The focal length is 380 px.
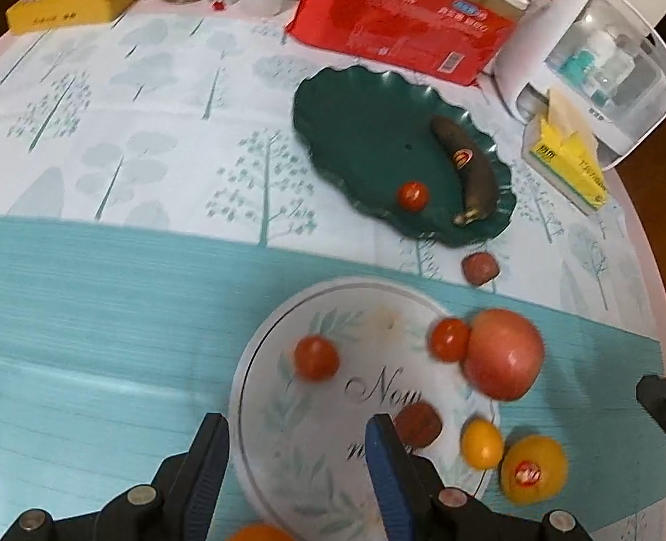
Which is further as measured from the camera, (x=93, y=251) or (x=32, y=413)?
(x=93, y=251)

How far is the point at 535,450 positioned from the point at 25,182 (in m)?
0.449

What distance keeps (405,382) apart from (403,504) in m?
0.187

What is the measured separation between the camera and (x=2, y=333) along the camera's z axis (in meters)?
0.180

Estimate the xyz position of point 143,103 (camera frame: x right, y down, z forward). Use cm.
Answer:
(-17.4, -16.8, 31.0)

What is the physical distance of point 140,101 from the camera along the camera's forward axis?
0.310m

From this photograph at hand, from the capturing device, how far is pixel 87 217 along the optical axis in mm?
239

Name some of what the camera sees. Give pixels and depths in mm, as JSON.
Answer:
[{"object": "white plate", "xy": [270, 355], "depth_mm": 234}]

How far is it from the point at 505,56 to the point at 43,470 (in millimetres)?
748

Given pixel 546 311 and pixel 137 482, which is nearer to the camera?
pixel 137 482

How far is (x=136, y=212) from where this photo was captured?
9.96 inches

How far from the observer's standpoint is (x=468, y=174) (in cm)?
35.3

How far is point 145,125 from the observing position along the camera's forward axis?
0.296 m

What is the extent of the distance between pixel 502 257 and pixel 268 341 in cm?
24.4

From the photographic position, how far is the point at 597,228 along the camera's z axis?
0.466 metres

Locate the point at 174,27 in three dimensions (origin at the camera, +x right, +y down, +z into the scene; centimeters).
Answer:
(-19.2, -33.0, 39.5)

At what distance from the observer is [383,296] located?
0.927ft

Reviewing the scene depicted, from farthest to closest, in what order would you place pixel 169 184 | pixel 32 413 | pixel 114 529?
pixel 169 184, pixel 32 413, pixel 114 529
